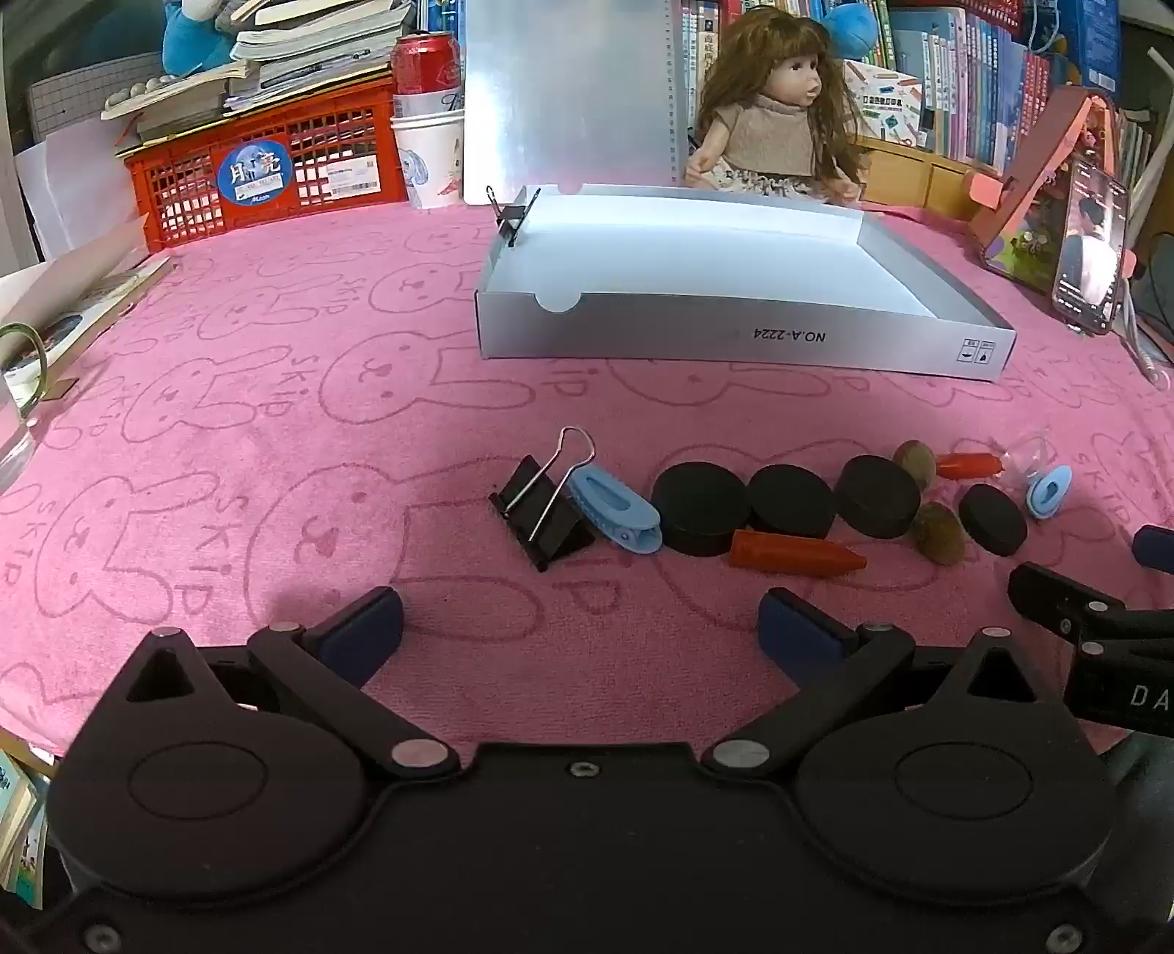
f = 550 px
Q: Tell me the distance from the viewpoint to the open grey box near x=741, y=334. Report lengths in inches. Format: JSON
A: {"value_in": 9.6}
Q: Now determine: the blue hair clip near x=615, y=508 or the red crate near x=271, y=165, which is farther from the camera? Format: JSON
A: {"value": "red crate"}
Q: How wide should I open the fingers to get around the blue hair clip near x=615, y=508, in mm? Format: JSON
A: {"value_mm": 17}
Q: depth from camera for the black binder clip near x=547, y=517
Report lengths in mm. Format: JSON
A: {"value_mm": 172}
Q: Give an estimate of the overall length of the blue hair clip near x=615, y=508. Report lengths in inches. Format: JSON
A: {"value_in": 1.5}
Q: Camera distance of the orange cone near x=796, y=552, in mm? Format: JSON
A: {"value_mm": 160}
